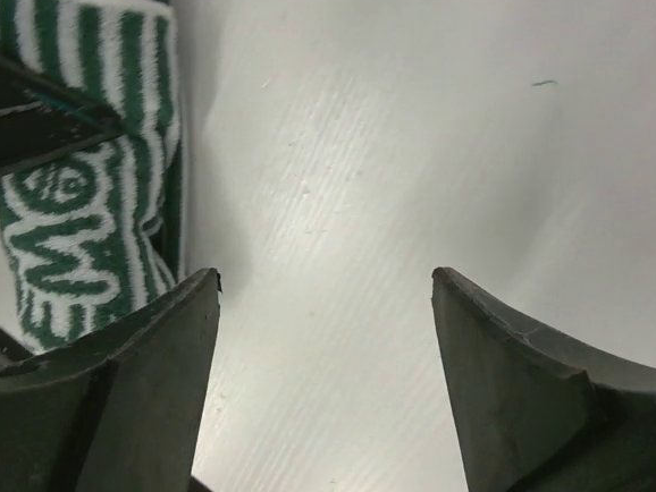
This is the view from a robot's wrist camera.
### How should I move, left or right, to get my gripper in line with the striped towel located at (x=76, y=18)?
left

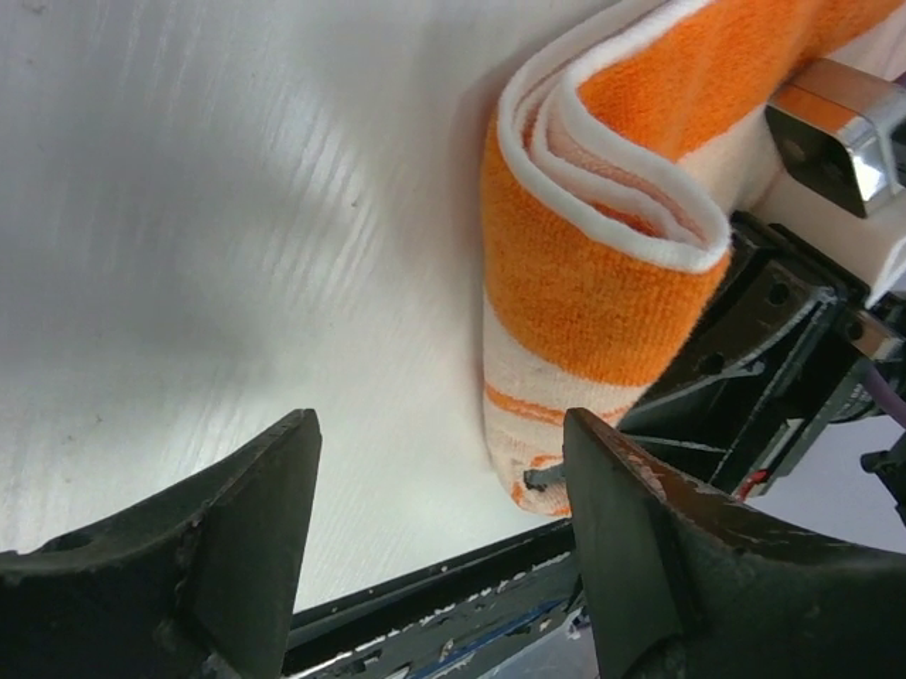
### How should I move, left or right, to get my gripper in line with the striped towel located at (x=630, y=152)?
right

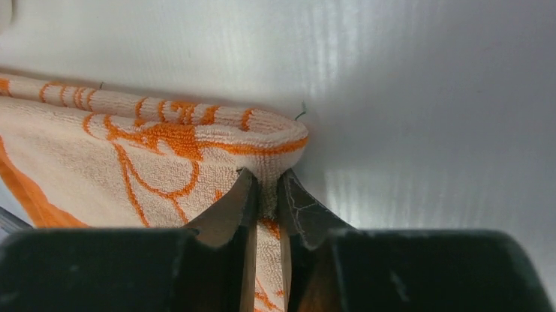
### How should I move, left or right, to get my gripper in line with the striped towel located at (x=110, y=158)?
left

